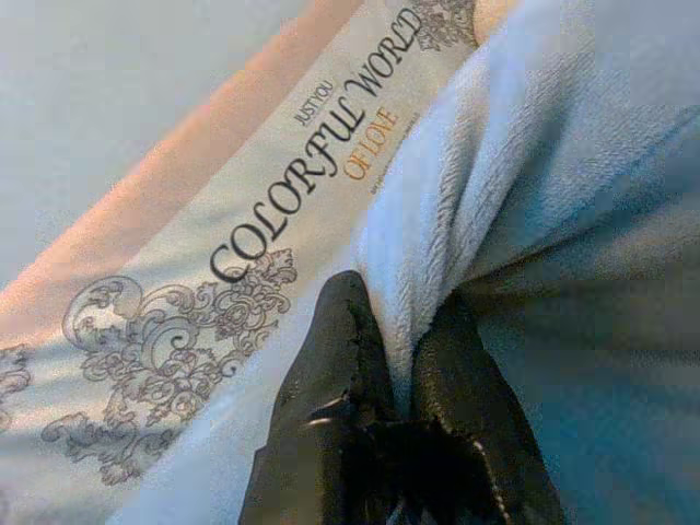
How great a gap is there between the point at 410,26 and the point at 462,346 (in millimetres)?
958

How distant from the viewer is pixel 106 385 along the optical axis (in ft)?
1.783

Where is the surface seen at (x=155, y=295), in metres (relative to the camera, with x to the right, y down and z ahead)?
(-0.251, 0.047, 0.590)

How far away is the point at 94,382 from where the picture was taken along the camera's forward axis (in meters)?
0.541

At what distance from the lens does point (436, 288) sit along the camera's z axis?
0.069 m

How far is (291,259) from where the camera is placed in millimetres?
661

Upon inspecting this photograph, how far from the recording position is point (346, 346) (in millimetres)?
66

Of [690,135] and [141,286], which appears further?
[141,286]

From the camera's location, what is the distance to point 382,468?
62 millimetres

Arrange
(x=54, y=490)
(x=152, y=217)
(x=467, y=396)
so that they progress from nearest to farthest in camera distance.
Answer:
(x=467, y=396) → (x=54, y=490) → (x=152, y=217)

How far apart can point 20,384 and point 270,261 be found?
1.084ft

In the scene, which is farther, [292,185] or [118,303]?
[292,185]

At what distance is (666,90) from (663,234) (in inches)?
0.92

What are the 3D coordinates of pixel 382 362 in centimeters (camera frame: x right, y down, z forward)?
(0.5, 1.5, 6.8)

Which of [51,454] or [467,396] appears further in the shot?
[51,454]

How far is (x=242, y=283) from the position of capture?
629 mm

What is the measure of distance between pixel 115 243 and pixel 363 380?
2.043 feet

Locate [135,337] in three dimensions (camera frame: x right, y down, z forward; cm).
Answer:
(-26.8, 9.8, 56.8)

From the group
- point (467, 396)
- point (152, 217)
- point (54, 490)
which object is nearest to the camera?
point (467, 396)

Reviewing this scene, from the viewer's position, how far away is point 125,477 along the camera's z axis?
0.520 metres

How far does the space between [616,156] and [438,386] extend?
0.046 m

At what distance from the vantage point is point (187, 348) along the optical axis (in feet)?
1.906

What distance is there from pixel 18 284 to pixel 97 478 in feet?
0.836
